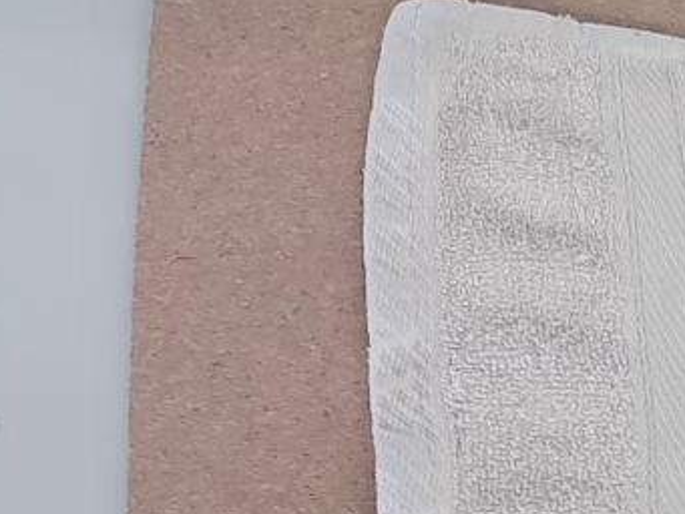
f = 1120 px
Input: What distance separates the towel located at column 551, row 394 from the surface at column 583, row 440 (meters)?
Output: 0.014
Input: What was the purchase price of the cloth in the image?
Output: The photo cannot show its price.
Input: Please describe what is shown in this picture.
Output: The picture shows part of a whitish terry cloth with a hemmed edge and a woven band, lying on a brown, speckled, board-like surface beside a pale bluish-grey area.
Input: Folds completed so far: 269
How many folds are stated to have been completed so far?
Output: 269 folds.
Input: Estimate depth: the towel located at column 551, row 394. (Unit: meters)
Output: 0.262
